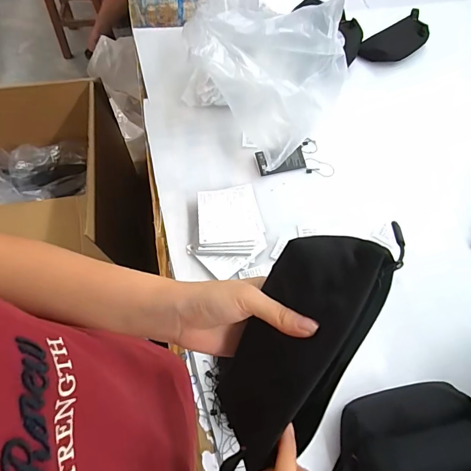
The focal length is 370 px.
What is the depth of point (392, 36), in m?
0.872
